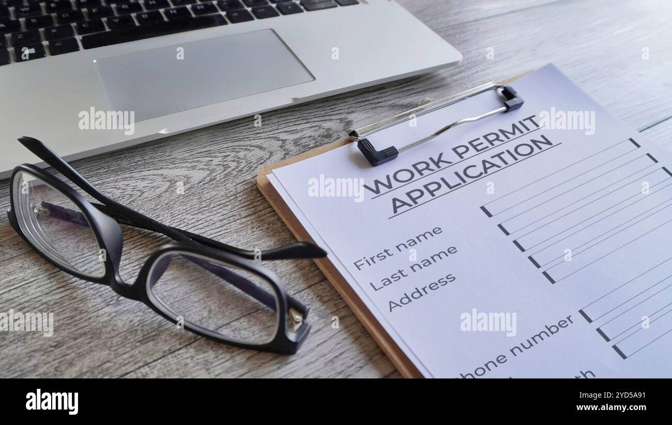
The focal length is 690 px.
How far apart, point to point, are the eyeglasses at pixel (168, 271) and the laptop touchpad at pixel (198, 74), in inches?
Straight line: 4.9 inches.
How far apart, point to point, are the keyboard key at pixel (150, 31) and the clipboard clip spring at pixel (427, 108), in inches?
Straight line: 6.4 inches.
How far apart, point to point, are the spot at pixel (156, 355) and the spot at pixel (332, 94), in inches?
Straight line: 7.0 inches.
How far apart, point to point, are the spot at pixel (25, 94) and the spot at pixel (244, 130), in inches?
Straight line: 4.4 inches.
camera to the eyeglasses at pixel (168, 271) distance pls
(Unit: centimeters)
30.4 centimeters, roughly.
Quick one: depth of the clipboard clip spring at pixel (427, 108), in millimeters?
It's 382 millimeters away.
